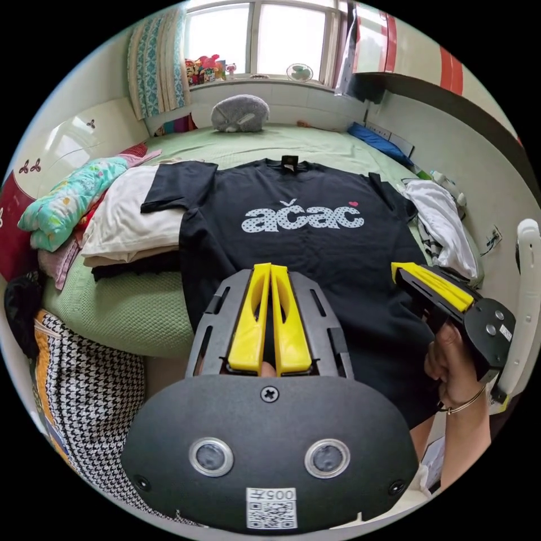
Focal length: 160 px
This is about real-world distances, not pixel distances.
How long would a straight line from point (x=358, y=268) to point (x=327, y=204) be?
226 mm.
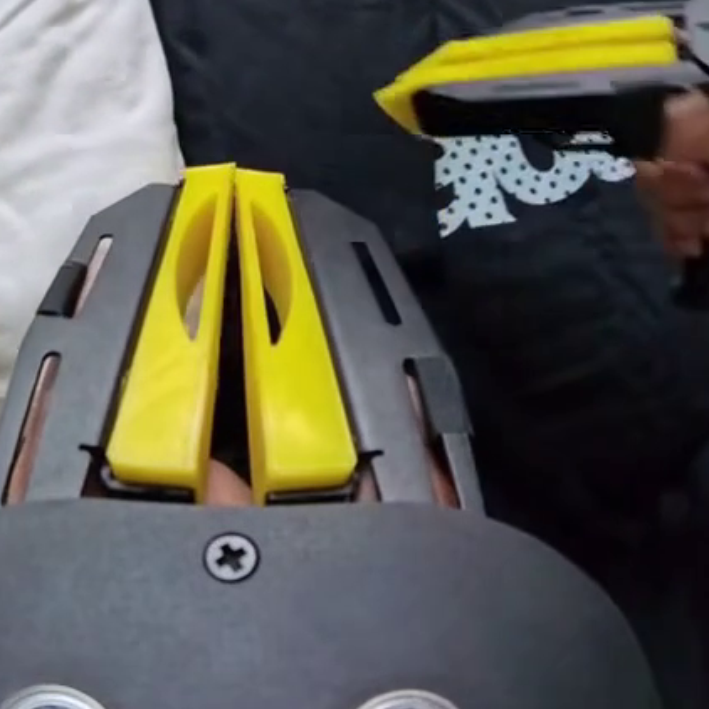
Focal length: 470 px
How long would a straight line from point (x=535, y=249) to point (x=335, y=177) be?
138 mm.
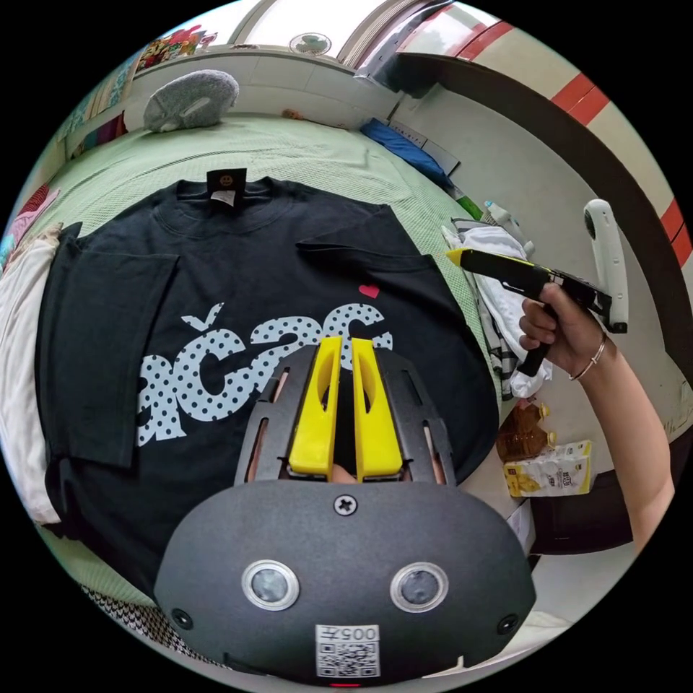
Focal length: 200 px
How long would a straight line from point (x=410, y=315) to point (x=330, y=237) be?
168 mm.
